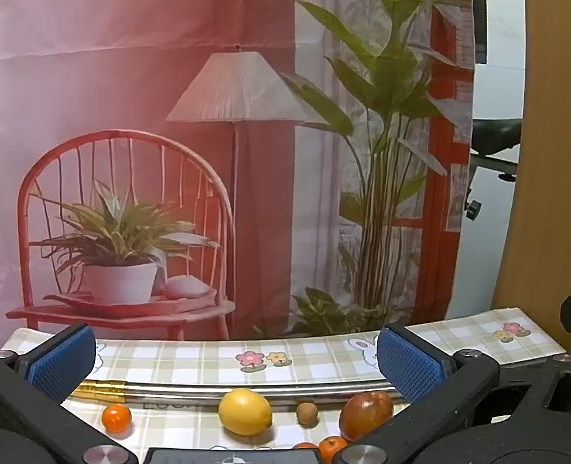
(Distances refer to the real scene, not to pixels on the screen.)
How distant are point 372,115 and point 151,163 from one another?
41.0 cm

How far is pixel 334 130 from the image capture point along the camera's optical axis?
77.3 centimetres

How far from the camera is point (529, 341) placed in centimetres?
64.7

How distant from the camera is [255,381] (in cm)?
57.3

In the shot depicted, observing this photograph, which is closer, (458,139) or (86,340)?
(86,340)

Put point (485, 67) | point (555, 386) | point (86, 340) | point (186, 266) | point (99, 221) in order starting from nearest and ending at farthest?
point (555, 386)
point (86, 340)
point (99, 221)
point (186, 266)
point (485, 67)

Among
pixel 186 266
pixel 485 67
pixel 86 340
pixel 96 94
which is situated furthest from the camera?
pixel 485 67

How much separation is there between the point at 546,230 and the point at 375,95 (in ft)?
1.32

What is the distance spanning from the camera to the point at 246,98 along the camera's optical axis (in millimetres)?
718

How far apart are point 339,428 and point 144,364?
0.983ft

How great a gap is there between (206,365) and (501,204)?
95.5 centimetres

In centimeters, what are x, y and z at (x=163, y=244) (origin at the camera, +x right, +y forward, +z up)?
(-22.2, 77.2, -2.3)

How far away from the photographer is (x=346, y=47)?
2.385ft

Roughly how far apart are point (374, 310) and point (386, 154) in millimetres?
330

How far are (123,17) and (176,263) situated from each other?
1.489ft

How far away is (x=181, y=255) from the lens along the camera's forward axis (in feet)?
2.59

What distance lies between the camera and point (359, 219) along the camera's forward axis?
2.759ft

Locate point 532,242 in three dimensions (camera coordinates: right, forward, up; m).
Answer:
(0.461, 0.715, -0.021)

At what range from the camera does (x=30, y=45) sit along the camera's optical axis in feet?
1.96

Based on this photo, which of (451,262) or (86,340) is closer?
(86,340)

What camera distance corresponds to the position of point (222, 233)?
31.23 inches

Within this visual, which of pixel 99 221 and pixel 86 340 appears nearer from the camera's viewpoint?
pixel 86 340

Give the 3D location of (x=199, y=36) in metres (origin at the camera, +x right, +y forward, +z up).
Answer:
(-0.136, 0.663, 0.325)
